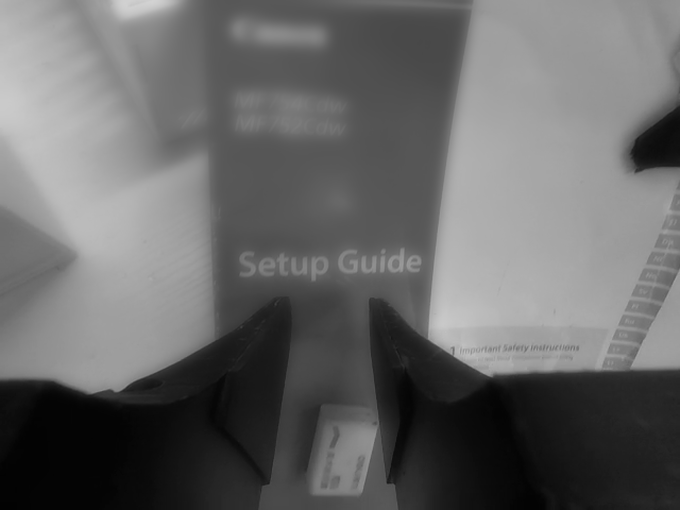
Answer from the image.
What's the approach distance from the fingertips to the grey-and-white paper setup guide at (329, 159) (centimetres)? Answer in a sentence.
It's 3.8 centimetres.
